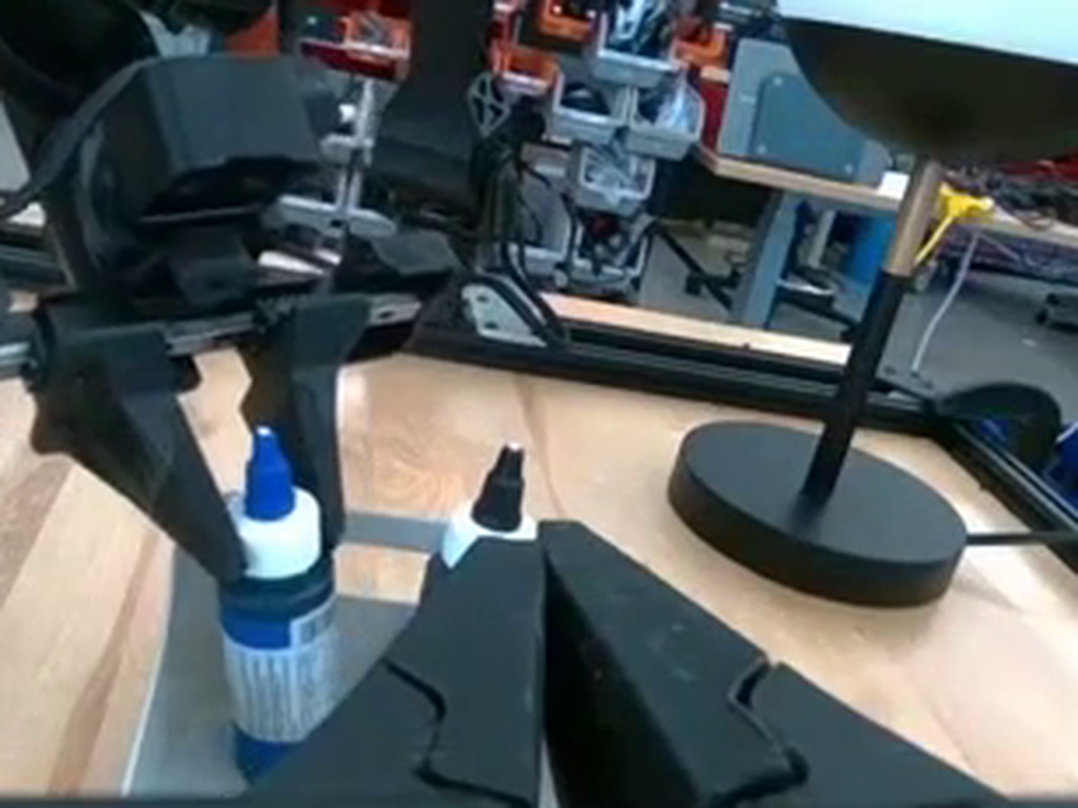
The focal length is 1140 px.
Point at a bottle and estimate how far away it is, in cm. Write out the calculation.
Location: (274, 606)
Endpoints: (223, 605), (331, 597)
Span in pixels = sqrt((331 - 223)**2 + (605 - 597)**2) = 108 px
Physical span ~ 3.2 cm
Depth = focal length * physical span / span in pixels = 1140 * 3.2 / 108 = 33.8 cm
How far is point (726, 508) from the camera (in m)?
0.558
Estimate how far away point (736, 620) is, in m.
0.505
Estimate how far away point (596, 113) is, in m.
2.225
